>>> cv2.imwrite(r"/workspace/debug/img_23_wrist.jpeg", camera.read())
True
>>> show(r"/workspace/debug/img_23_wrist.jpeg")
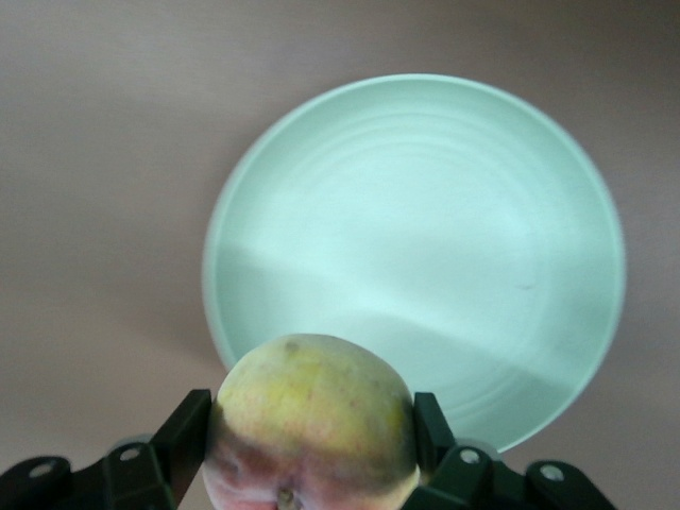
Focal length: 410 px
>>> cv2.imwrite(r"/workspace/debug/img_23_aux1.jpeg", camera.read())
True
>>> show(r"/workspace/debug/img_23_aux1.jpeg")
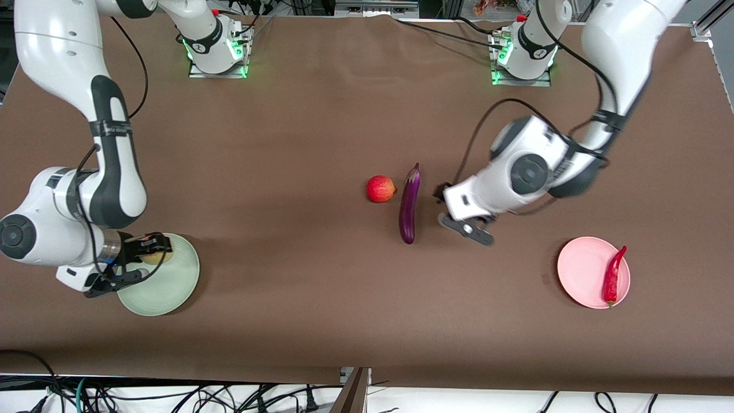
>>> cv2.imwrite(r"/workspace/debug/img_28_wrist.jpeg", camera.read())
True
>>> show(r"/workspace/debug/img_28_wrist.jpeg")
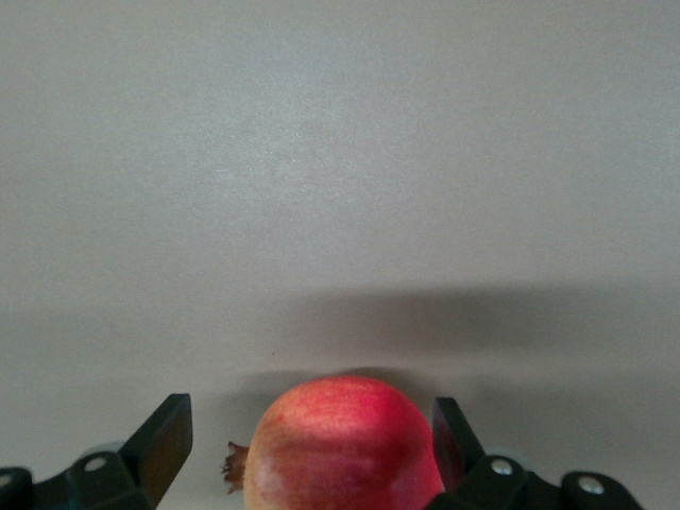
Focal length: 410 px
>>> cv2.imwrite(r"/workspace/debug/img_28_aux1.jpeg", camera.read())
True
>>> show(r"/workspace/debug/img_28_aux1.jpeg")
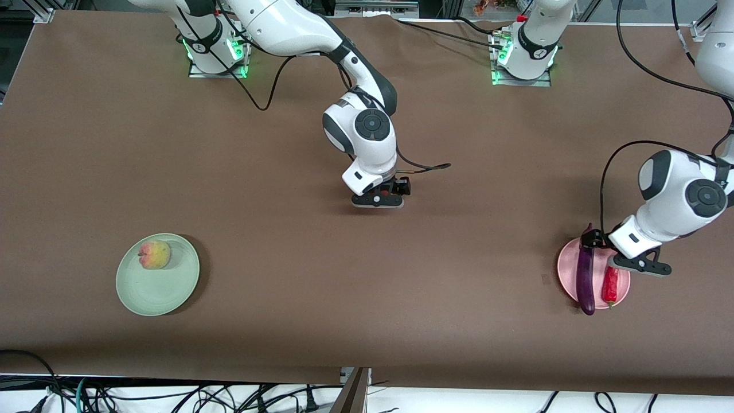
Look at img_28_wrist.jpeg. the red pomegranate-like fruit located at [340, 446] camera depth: 15.4 cm.
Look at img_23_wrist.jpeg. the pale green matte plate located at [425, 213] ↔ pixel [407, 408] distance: 12.3 cm.
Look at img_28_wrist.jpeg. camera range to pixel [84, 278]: 21.3 cm.
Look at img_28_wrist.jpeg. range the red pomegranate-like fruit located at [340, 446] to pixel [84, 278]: 15.8 cm.
